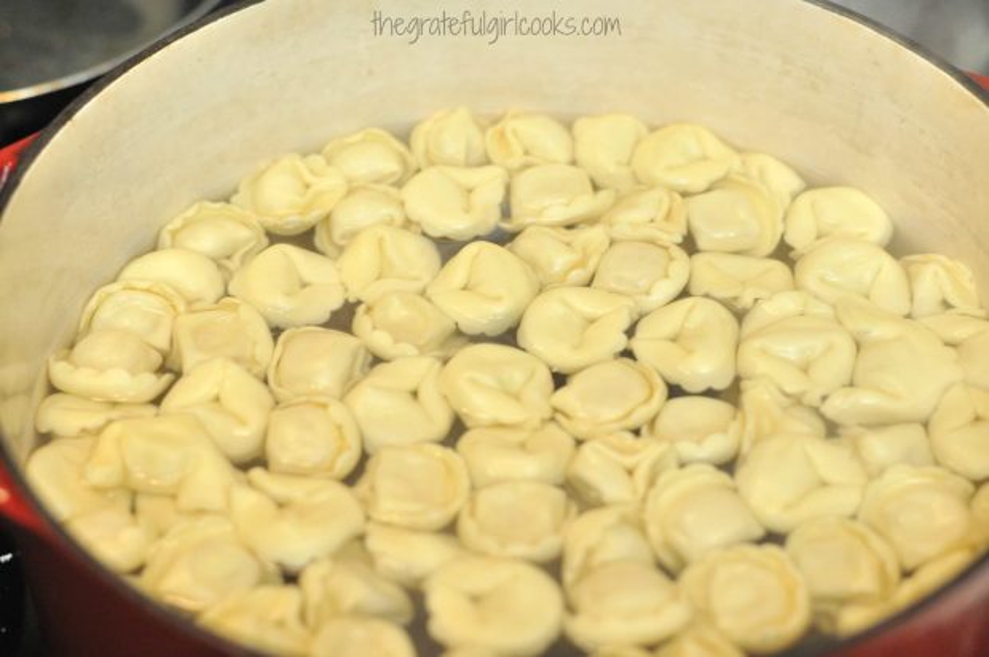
camera to the single tortellini at (161, 461) distance pls
Tell me briefly.
The depth is 18.7 inches.
The cream colored pasta at (294, 517) and the single tortellini at (161, 461): distance? Tell me briefly.
approx 1.5 inches
What depth does the camera see the cream colored pasta at (294, 517) at? Tell me briefly.
It's roughly 18.1 inches from the lens.
Let me know the length of the single tortellini at (161, 461). Tell me briefly.
1.4 inches end to end.
Tell me the actual length of the cream colored pasta at (294, 517). Tell me briefly.
Roughly 1.3 inches.
